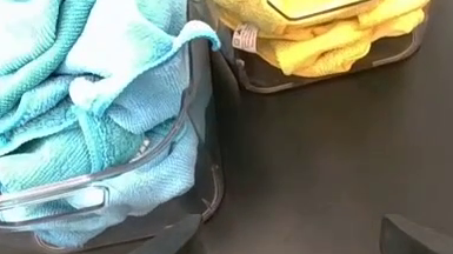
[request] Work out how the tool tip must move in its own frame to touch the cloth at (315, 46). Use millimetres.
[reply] 27 millimetres right, 48 millimetres up, 170 millimetres forward
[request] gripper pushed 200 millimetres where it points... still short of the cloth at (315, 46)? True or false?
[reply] False
